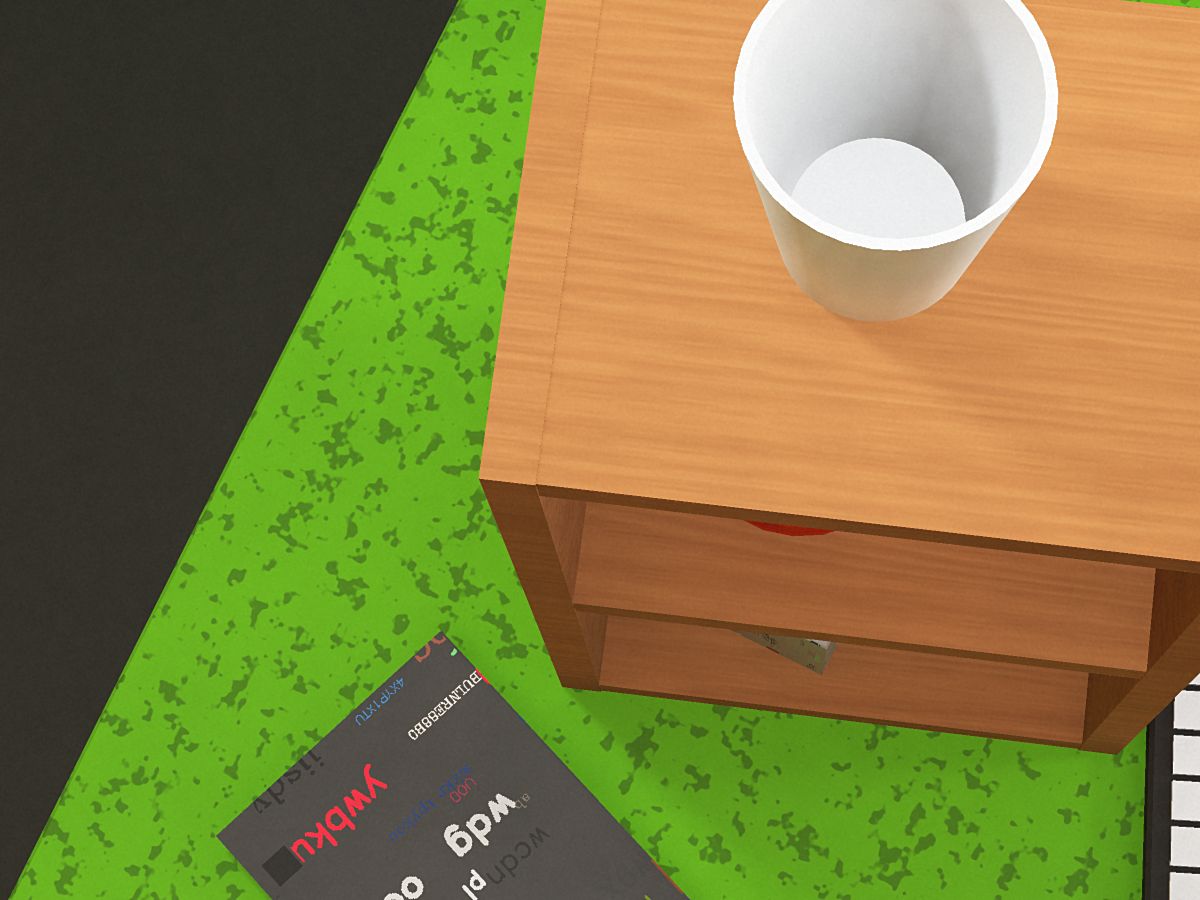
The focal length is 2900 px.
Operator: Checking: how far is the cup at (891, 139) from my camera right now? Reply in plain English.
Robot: From the lens, the cup at (891, 139) is about 85.9 cm away.
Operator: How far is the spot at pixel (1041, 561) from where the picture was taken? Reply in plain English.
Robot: As far as I can tell, the spot at pixel (1041, 561) is 103.2 cm from the camera.
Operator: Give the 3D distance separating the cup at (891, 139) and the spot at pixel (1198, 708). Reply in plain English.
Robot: Straight-line distance, the cup at (891, 139) to the spot at pixel (1198, 708): 43.9 cm.
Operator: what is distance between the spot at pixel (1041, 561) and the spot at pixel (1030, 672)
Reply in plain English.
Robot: The direct distance between the spot at pixel (1041, 561) and the spot at pixel (1030, 672) works out to 19.8 cm.
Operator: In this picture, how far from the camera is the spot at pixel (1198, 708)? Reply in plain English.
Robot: From the lens, the spot at pixel (1198, 708) is about 121.4 cm away.
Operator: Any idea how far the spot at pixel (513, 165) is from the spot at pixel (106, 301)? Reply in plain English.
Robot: Taking depth into account, the spot at pixel (513, 165) and the spot at pixel (106, 301) are 72.3 cm apart.
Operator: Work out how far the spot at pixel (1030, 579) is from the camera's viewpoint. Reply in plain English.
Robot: The distance from the camera to the spot at pixel (1030, 579) is 103.1 cm.
